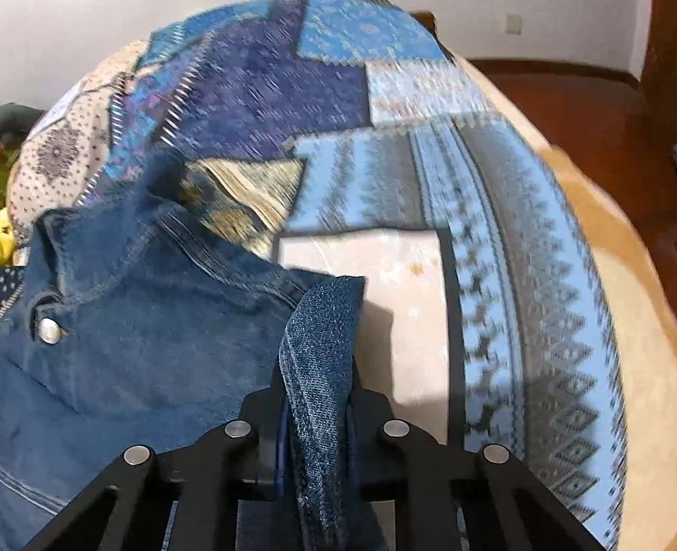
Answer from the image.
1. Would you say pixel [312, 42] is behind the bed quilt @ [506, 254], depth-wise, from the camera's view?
Yes
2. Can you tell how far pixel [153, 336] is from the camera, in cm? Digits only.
15.0
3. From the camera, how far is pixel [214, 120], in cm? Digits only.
28.9
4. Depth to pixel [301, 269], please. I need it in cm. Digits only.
17.1
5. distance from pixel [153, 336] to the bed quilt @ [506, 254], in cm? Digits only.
18.7
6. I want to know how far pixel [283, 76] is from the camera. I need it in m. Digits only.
0.315
